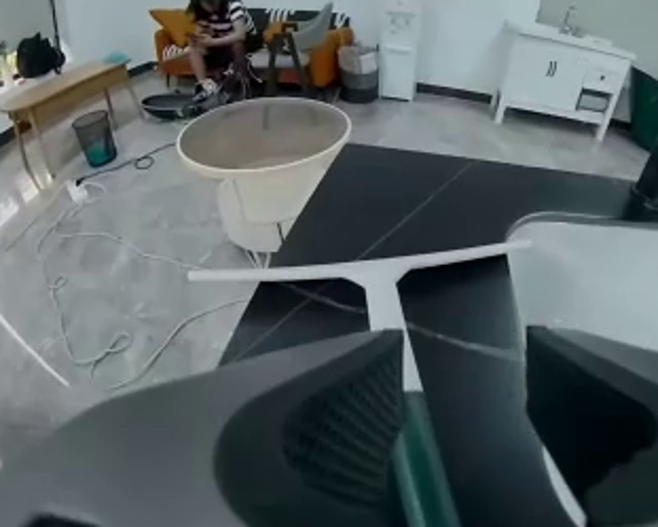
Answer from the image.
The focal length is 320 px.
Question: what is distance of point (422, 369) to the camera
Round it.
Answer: around 7 in

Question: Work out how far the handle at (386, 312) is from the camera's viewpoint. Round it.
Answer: around 7 in

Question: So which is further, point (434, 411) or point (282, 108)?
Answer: point (282, 108)

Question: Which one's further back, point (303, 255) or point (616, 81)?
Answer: point (616, 81)

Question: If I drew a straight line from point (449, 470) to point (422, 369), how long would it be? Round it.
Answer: around 2 in

